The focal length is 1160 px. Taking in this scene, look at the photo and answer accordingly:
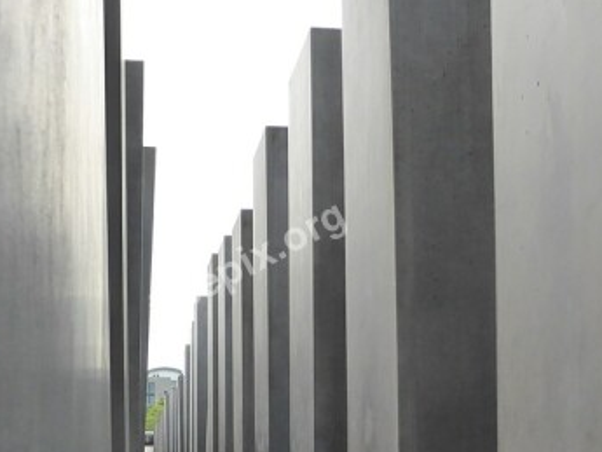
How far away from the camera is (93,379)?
80.6 inches

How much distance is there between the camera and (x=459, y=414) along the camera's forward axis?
5.60 m

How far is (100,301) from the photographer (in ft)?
7.59

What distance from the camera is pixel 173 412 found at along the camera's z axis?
3918 cm

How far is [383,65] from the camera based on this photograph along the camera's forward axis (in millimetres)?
6146

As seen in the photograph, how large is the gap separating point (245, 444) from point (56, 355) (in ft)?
43.8

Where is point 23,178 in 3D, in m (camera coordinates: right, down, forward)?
(-0.25, -0.04, 1.04)

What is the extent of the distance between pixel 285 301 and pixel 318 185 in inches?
126

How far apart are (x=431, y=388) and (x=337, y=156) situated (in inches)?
156

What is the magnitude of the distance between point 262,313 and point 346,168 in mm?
5542

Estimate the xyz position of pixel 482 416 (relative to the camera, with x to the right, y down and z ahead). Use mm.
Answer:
(887, 929, 5597)

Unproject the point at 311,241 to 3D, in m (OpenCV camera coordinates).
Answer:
(0.08, 0.13, 9.16)

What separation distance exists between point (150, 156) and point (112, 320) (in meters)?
8.53

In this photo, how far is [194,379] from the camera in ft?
84.3

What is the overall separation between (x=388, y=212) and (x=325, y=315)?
11.0ft

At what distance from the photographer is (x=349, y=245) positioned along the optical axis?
7.07 metres

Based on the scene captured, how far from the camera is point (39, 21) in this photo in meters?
1.09

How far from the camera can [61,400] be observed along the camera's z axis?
1.36 meters
